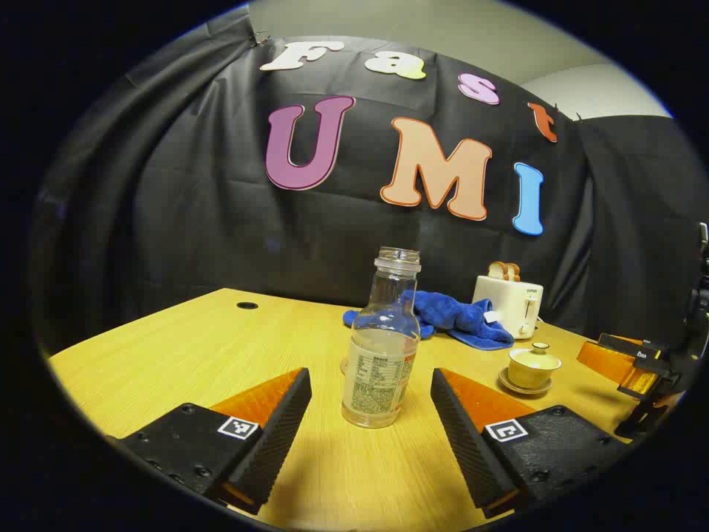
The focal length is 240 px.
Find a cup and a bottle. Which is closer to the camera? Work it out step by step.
Cup: pixel (533, 364), depth ≈ 24.0 cm
Bottle: pixel (385, 326), depth ≈ 17.0 cm
Depths: 17.0 < 24.0
Closer to the camera: bottle
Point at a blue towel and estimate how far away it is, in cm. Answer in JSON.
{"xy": [454, 316], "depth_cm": 48.4}
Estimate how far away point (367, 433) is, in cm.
17.0
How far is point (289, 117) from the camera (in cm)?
50.5
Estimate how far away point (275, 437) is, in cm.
7.2
